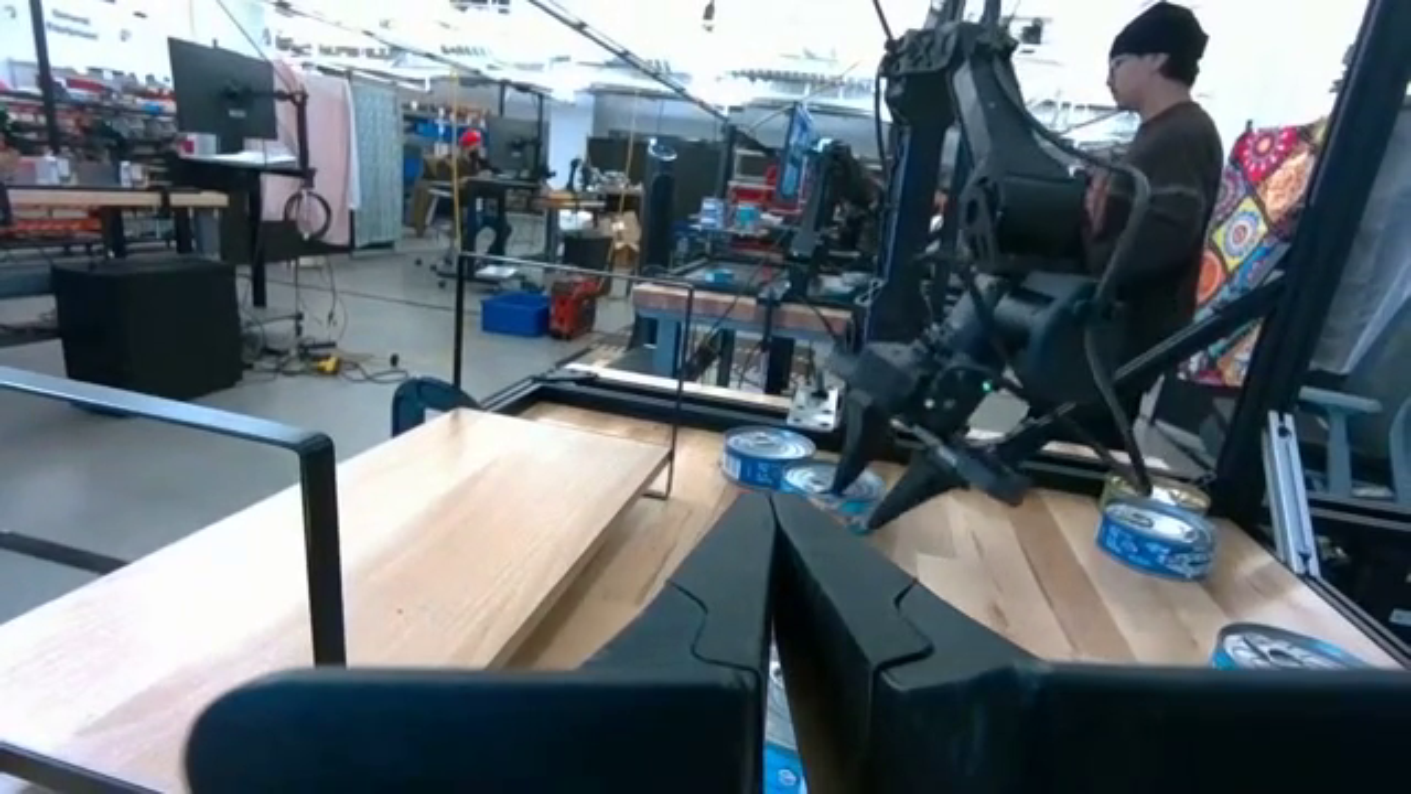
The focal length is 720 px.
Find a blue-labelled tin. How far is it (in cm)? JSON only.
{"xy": [1257, 647], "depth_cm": 41.3}
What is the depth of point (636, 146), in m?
3.856
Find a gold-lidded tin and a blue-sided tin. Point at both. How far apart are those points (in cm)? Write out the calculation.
Gold-lidded tin: pixel (1173, 492), depth ≈ 64.9 cm
Blue-sided tin: pixel (766, 451), depth ≈ 64.8 cm
Gap in the image plane ≈ 37.6 cm
Depth gap = 64.9 - 64.8 = 0.1 cm
Straight-line distance = sqrt(gap in the image plane^2 + depth gap^2) = sqrt(37.6^2 + 0.1^2) = 37.6 cm
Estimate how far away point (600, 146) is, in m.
3.962
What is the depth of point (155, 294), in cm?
301.2
